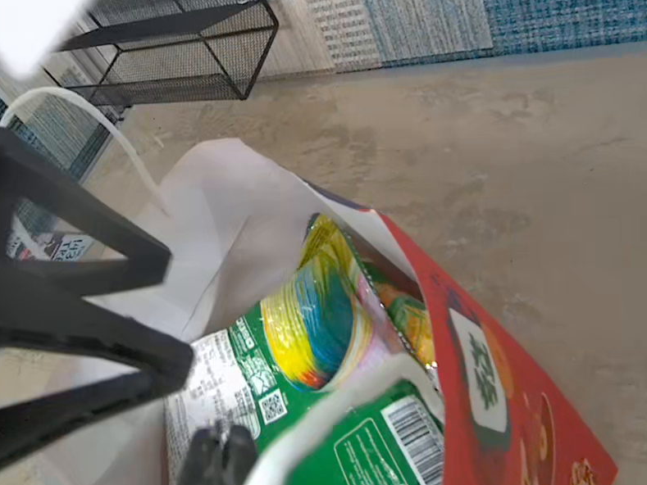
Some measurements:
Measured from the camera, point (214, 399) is 28 cm away.
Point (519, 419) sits 24 cm from the camera.
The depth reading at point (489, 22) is 63 cm.
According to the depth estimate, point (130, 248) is 20 cm from the camera.
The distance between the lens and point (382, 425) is 24 cm.
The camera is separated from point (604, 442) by 41 cm.
